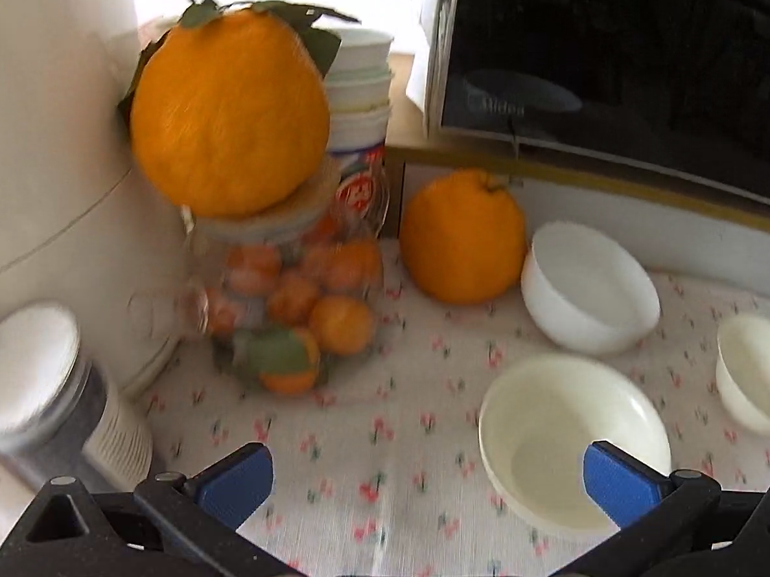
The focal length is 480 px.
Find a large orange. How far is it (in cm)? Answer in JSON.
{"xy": [462, 231], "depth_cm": 32.2}
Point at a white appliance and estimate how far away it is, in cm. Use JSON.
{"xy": [34, 202], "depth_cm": 16.1}
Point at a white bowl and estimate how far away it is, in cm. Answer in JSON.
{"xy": [588, 293], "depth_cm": 36.9}
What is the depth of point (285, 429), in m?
0.282
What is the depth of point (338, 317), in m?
0.295
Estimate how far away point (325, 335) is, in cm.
29.4
